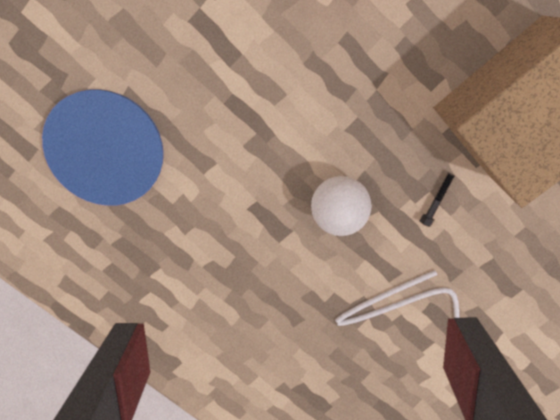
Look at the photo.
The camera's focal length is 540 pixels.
Input: Of the ball at (341,206) and the box at (537,107), which one is farther from the camera?
Output: The ball is farther.
Input: what is distance of the bolt at (436,201) to the camera
No need to be exact.
Output: It's roughly 395 millimeters from the lens.
Input: camera to the point at (559,8) distance pls
No need to be exact.
Output: 349 millimeters or so.
Input: How far is the point at (8,109) from where the picture was taken? No need to be exact.
Output: Estimated at 386 millimeters.
Input: Distance of the coaster at (102,147) from the lens? No need to be exact.
Output: 390 millimeters from the camera.
Input: Between the point at (8,109) and the bolt at (436,201), how far is it? No need to be exact.
Output: Around 316 millimeters.
